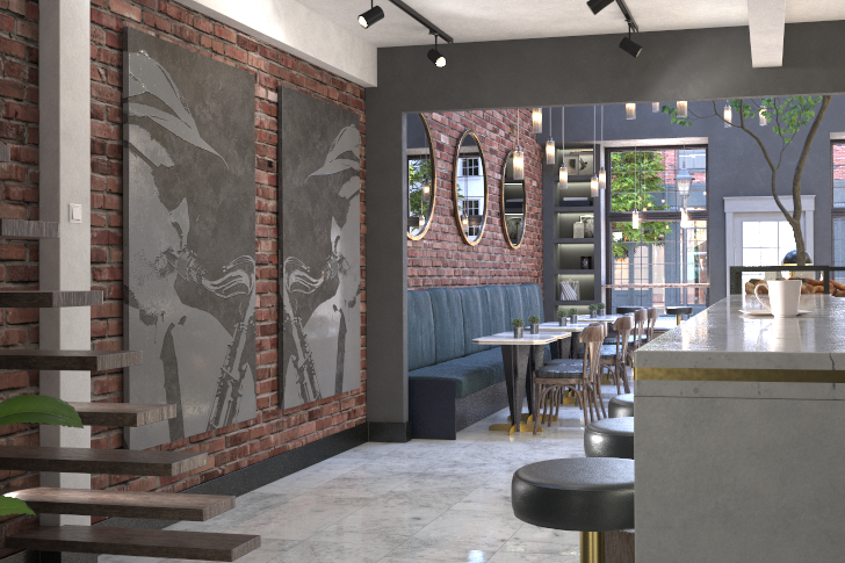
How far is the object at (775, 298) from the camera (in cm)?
279.6
